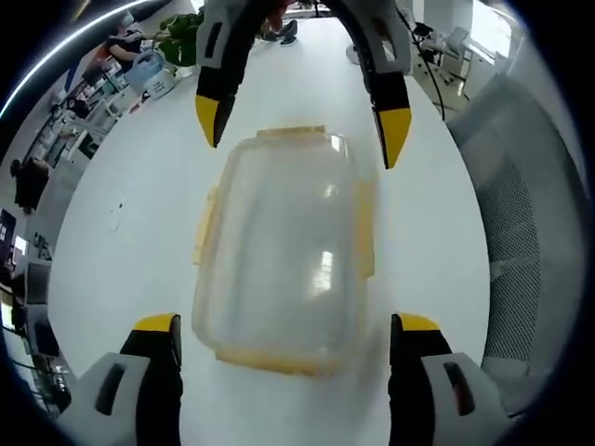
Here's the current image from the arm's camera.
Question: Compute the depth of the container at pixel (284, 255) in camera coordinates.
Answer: 19.0 cm

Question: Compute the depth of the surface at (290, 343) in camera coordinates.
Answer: 15.7 cm

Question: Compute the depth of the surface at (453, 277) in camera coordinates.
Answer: 15.2 cm

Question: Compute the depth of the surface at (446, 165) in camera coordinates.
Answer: 20.4 cm

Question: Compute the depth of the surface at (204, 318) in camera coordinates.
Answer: 17.7 cm

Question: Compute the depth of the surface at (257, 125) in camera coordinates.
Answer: 27.9 cm

